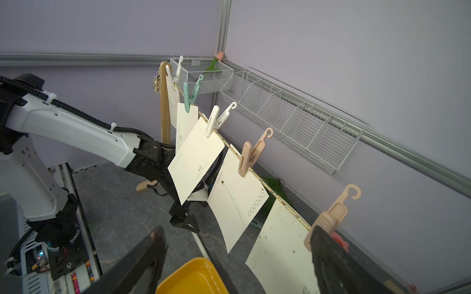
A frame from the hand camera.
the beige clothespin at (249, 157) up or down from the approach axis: down
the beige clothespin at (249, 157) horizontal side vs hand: right
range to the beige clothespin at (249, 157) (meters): 0.230
